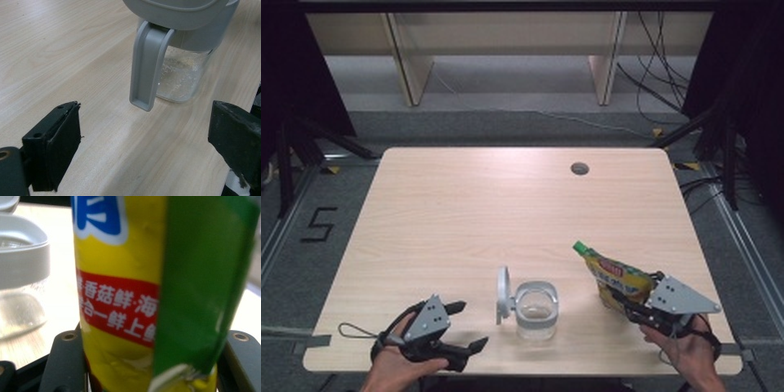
**Question:** Does the spot at pixel column 18, row 295 appear closer to the camera than the spot at pixel column 69, row 213 in this picture?
**Answer:** Yes

**Question:** Tell me how far into the scene the spot at pixel column 14, row 305 sits, measured from the camera.
**Answer:** 0.202 m

**Question:** How far off is the spot at pixel column 7, row 278 from whoever took this picture?
**Answer:** 0.143 m

**Question:** Is the spot at pixel column 14, row 350 more remote from the camera than the spot at pixel column 57, row 247?
**Answer:** No

**Question:** So how far away from us is the spot at pixel column 62, row 300 in this picture?
**Answer:** 0.253 m

**Question:** I need the actual distance from the spot at pixel column 14, row 350 to the spot at pixel column 57, row 247, not the on-screen one.
**Answer:** 0.253 m

